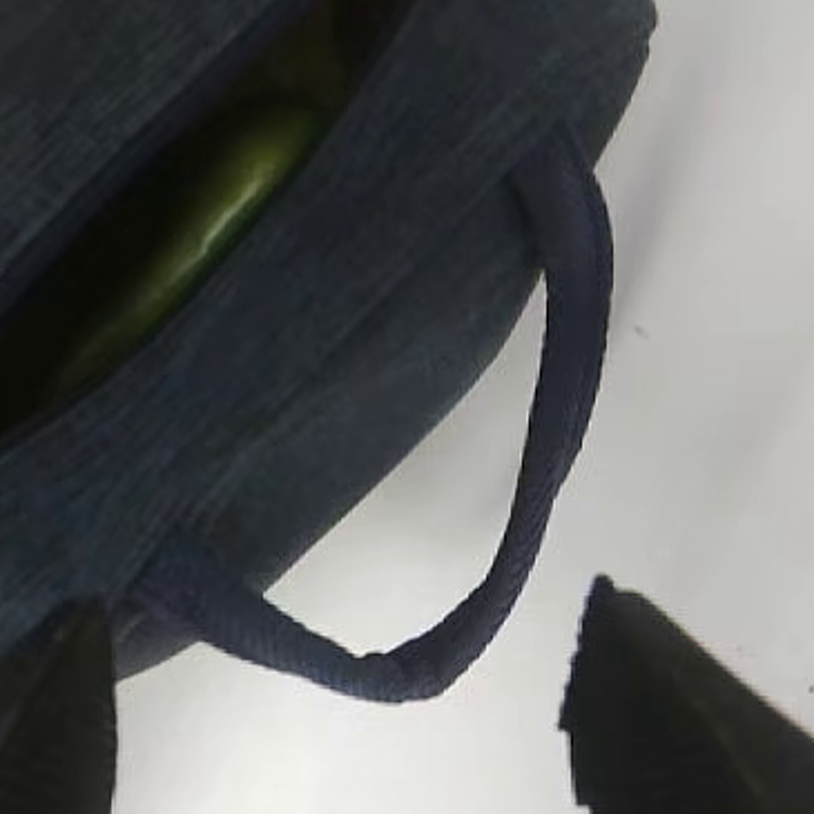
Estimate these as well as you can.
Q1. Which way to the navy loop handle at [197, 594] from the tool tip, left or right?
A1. left

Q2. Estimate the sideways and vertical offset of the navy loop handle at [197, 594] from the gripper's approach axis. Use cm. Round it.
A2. left: 2 centimetres / down: 3 centimetres

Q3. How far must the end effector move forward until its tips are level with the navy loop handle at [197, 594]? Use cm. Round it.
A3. 7 centimetres

